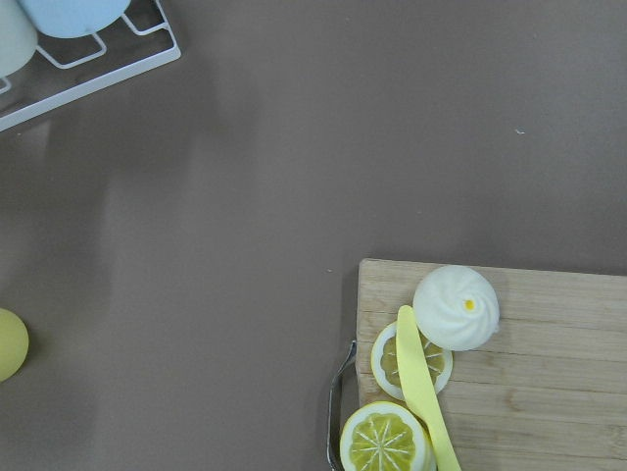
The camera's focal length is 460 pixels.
> How far does the camera sit from the bun at (456, 307), in centimeters? Answer in a sentence.
I'd say 30cm.
> Can you tell how far pixel (224, 248) is from the camera, in centimeters? Answer in a sentence.
It's roughly 37cm from the lens.
> please estimate depth for pixel (353, 266)
[centimeters] Answer in a sentence.
The camera is 36cm from pixel (353, 266).
> Give me the direct distance from pixel (334, 194) to the bun at (456, 307). [centimeters] Tell me briefly.
Looks like 13cm.
